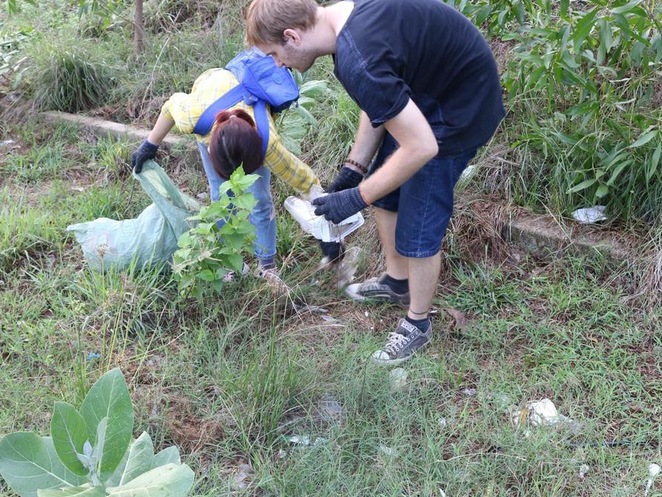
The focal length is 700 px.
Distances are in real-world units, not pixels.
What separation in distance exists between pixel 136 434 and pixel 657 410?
1997 millimetres

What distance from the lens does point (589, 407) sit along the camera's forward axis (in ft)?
9.12

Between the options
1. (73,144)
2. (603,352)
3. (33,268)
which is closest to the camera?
(603,352)

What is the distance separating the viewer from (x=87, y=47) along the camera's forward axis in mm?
5423

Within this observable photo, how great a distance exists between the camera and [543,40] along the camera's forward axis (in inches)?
135

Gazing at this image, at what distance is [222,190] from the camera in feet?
9.77

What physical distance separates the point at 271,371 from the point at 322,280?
3.04ft

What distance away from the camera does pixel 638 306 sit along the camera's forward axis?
3.22 m

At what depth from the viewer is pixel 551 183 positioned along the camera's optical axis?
3.66 meters

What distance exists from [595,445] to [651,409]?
308 millimetres

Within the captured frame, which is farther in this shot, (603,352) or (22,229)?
(22,229)

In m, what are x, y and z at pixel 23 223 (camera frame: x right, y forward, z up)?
(-1.70, 3.90, 0.14)

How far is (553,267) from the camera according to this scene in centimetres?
352

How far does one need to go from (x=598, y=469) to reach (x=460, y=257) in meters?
1.37

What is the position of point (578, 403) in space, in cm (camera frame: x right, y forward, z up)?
(99, 281, -62)

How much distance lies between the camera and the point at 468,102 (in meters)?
2.76

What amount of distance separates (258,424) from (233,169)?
1128 mm

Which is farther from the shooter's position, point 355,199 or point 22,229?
point 22,229

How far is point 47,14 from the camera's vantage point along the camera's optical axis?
612cm

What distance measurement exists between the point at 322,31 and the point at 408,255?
993mm

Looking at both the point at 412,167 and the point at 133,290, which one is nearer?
the point at 412,167

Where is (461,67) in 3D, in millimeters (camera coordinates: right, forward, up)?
(499, 2684, 690)

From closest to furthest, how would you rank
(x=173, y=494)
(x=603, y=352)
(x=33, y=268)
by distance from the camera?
(x=173, y=494) < (x=603, y=352) < (x=33, y=268)
